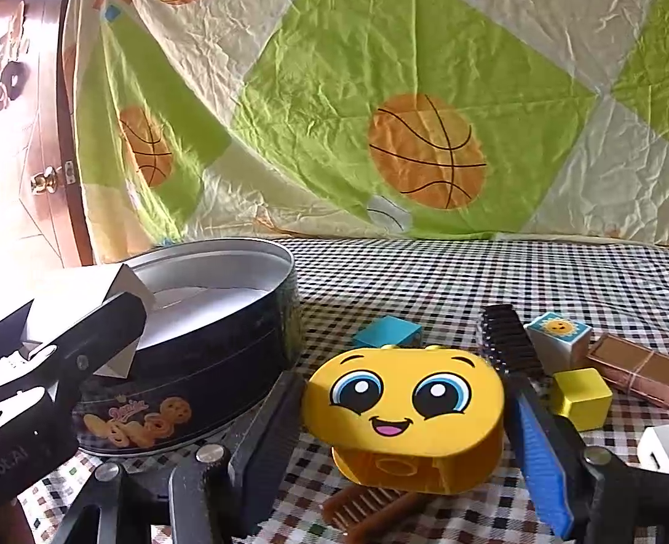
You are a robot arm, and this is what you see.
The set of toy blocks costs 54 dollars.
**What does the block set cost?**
54 dollars

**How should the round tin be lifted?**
By its sides, keeping it level

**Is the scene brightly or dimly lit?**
Brightly lit

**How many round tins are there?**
One

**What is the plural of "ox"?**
Oxen

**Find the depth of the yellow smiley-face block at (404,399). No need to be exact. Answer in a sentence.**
I'd estimate 4 inches.

